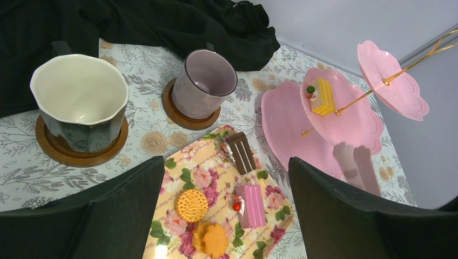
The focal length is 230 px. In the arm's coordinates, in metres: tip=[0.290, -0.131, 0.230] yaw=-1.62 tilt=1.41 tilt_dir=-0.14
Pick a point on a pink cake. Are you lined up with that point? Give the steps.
Pink cake: pixel (248, 192)
Spot straight below the gripper: (155, 215)
Error right in the picture ~ 0.134 m
Error up in the picture ~ 0.041 m
Picture right, in the arm's axes = (cos(yaw), sin(yaw)) = (cos(-1.62), sin(-1.62)) = (-0.049, -0.999)
Picture up, in the arm's axes = (-sin(yaw), cos(yaw)) = (0.999, -0.049)
Move = error right * picture right + error up * picture up = 0.134 * (-0.049, -0.999) + 0.041 * (0.999, -0.049) = (0.034, -0.136) m
New position = tip + move = (0.290, -0.131) + (0.034, -0.136) = (0.324, -0.267) m
Distance to move = sqrt(0.034**2 + (-0.136)**2) = 0.140 m
Lined up (within 0.02 m)? 0.140 >= 0.02, so no
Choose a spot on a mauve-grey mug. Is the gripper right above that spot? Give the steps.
Mauve-grey mug: pixel (206, 83)
Spot straight below the gripper: (155, 215)
Error right in the picture ~ 0.049 m
Error up in the picture ~ 0.230 m
Picture right, in the arm's axes = (cos(yaw), sin(yaw)) = (cos(-1.62), sin(-1.62)) = (-0.049, -0.999)
Picture up, in the arm's axes = (-sin(yaw), cos(yaw)) = (0.999, -0.049)
Move = error right * picture right + error up * picture up = 0.049 * (-0.049, -0.999) + 0.230 * (0.999, -0.049) = (0.227, -0.060) m
New position = tip + move = (0.290, -0.131) + (0.227, -0.060) = (0.517, -0.191) m
Distance to move = sqrt(0.227**2 + (-0.060)**2) = 0.235 m
Lined up (within 0.02 m)? 0.235 >= 0.02, so no
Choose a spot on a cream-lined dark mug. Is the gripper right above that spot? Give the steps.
Cream-lined dark mug: pixel (78, 86)
Spot straight below the gripper: (155, 215)
Error right in the picture ~ -0.125 m
Error up in the picture ~ 0.124 m
Picture right, in the arm's axes = (cos(yaw), sin(yaw)) = (cos(-1.62), sin(-1.62)) = (-0.049, -0.999)
Picture up, in the arm's axes = (-sin(yaw), cos(yaw)) = (0.999, -0.049)
Move = error right * picture right + error up * picture up = -0.125 * (-0.049, -0.999) + 0.124 * (0.999, -0.049) = (0.130, 0.119) m
New position = tip + move = (0.290, -0.131) + (0.130, 0.119) = (0.420, -0.012) m
Distance to move = sqrt(0.130**2 + 0.119**2) = 0.176 m
Lined up (within 0.02 m)? 0.176 >= 0.02, so no
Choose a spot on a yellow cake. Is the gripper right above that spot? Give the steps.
Yellow cake: pixel (320, 96)
Spot straight below the gripper: (155, 215)
Error right in the picture ~ 0.232 m
Error up in the picture ~ 0.201 m
Picture right, in the arm's axes = (cos(yaw), sin(yaw)) = (cos(-1.62), sin(-1.62)) = (-0.049, -0.999)
Picture up, in the arm's axes = (-sin(yaw), cos(yaw)) = (0.999, -0.049)
Move = error right * picture right + error up * picture up = 0.232 * (-0.049, -0.999) + 0.201 * (0.999, -0.049) = (0.189, -0.242) m
New position = tip + move = (0.290, -0.131) + (0.189, -0.242) = (0.479, -0.373) m
Distance to move = sqrt(0.189**2 + (-0.242)**2) = 0.307 m
Lined up (within 0.02 m)? 0.307 >= 0.02, so no
